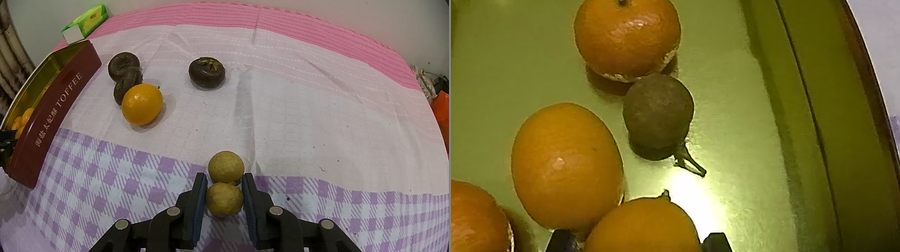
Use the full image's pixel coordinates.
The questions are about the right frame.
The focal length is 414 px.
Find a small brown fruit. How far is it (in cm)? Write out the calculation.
Location: (659, 118)
Endpoints: (628, 134), (690, 123)
Apparent size = √((690 − 628)² + (134 − 123)²) = 63 px
Real size ≈ 2.1 cm
Depth = focal length × real size ÷ apparent size = 414 × 2.1 ÷ 63 = 13.8 cm
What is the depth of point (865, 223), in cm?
11.2
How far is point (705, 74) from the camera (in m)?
0.159
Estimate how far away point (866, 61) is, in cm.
10.6
